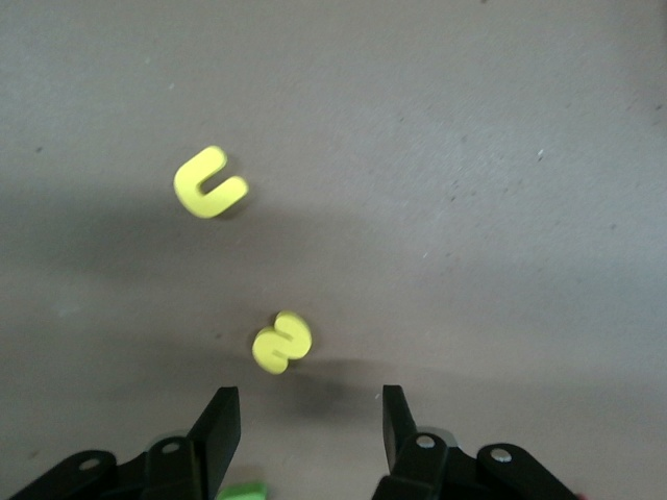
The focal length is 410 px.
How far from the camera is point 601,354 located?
0.199 metres

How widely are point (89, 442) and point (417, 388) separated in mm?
153

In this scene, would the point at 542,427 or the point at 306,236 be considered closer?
the point at 306,236

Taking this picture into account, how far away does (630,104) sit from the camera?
0.181 meters

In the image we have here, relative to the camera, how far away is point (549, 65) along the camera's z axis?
0.175 metres

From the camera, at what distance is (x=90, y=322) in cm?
17.4

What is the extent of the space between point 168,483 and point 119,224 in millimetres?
115

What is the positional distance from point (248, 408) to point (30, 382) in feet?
0.313

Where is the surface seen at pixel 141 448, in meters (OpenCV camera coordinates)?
(-0.090, 0.090, 0.185)

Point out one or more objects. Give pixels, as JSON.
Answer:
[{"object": "green letter", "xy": [239, 490]}]

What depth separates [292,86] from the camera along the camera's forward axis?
6.57 inches

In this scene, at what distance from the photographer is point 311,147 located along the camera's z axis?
0.171m

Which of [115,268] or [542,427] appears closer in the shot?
[115,268]

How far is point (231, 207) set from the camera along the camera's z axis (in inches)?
6.79

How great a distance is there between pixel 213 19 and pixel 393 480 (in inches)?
6.79

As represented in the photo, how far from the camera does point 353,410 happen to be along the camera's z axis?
7.54 inches

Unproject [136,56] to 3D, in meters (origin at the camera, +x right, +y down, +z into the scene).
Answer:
(-0.080, -0.079, 0.160)
